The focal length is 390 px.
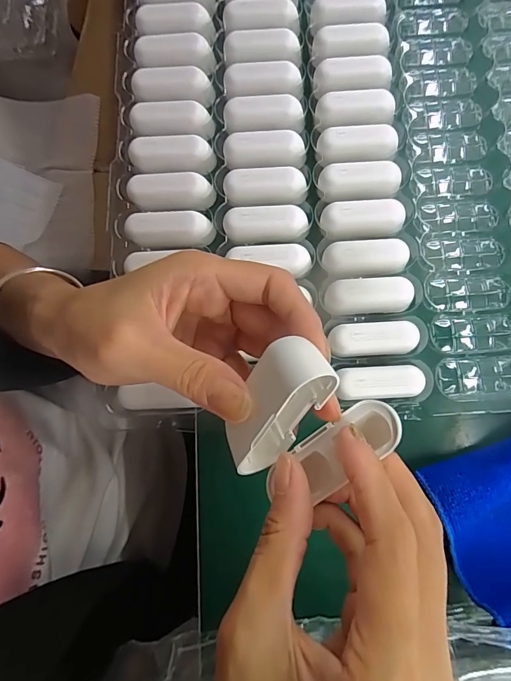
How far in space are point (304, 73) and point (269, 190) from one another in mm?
107

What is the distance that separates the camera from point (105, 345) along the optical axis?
0.17 m

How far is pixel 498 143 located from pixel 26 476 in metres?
0.41

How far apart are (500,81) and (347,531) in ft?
1.17

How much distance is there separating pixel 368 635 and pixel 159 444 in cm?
31.9

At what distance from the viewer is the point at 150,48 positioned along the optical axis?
31.4 centimetres

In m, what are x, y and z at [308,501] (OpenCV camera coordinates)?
(0.023, 0.062, 0.160)

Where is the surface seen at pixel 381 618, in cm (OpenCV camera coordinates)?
(3.9, 8.1, 12.0)

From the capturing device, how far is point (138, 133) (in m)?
0.31

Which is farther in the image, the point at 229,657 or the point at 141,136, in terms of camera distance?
the point at 141,136

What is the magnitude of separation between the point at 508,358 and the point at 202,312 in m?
0.23

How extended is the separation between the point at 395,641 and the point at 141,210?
293 millimetres

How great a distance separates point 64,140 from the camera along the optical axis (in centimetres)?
72.7

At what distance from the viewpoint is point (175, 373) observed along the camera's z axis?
0.17 metres

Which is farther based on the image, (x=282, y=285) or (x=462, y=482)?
(x=462, y=482)

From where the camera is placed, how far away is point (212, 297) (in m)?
0.19

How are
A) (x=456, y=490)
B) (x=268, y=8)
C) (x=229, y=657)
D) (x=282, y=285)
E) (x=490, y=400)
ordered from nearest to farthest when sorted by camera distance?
1. (x=229, y=657)
2. (x=282, y=285)
3. (x=456, y=490)
4. (x=490, y=400)
5. (x=268, y=8)

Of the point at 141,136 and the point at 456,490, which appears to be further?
the point at 141,136

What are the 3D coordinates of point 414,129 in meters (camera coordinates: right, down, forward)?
(0.135, -0.179, 0.293)

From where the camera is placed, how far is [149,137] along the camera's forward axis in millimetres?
304

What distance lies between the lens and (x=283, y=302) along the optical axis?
0.17m

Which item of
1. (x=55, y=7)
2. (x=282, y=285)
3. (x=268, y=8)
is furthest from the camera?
(x=55, y=7)

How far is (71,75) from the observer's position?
0.85m
